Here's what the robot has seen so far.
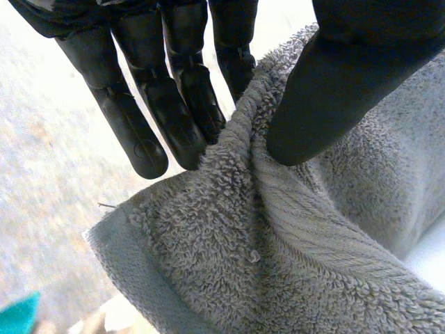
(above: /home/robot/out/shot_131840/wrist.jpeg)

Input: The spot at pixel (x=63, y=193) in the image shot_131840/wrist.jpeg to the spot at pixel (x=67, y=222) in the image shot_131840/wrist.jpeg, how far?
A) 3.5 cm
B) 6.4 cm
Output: B
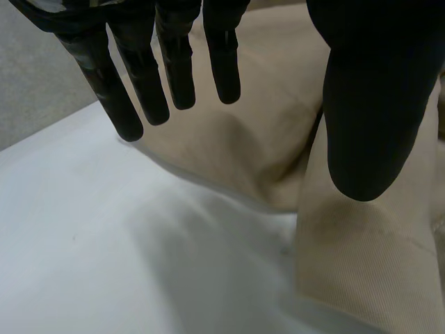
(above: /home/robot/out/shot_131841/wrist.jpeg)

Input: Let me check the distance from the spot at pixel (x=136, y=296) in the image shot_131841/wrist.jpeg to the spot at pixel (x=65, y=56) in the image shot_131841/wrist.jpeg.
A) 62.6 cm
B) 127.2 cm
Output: A
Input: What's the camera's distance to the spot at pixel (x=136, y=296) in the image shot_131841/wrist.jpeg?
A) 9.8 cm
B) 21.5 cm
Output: B
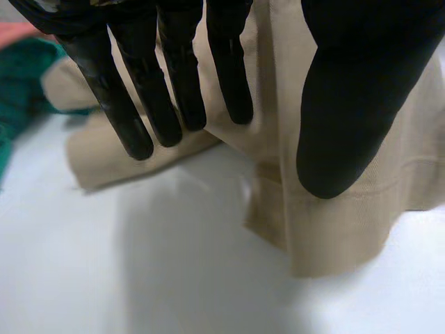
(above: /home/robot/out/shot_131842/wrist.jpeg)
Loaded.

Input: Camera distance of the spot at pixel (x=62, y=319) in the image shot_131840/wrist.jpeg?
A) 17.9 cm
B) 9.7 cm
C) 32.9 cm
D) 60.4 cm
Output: D
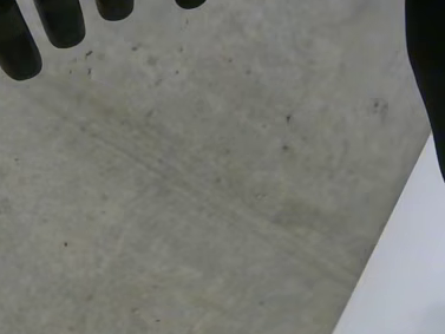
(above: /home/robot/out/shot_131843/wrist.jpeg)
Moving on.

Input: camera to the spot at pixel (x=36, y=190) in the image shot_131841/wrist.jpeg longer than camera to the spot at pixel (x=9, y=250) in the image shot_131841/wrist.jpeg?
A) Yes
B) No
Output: A
